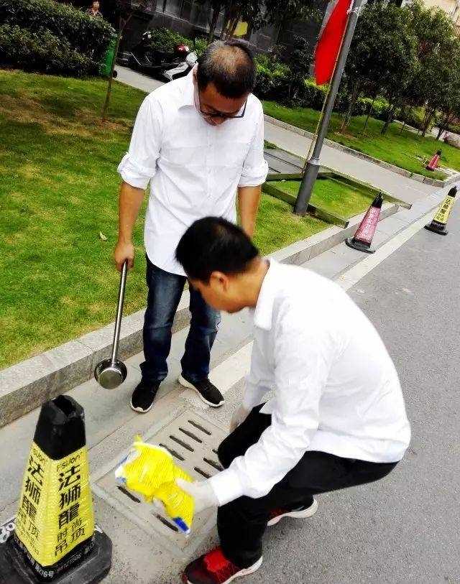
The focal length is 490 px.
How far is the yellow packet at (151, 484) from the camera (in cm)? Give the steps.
Edges: (119, 464), (192, 521)
True span: about 28.1 cm
Span in the image = sqrt((192 - 119)^2 + (521 - 464)^2) = 93 px
Distance = focal length * true span / span in the image = 490 * 28.1 / 93 = 148.1 cm
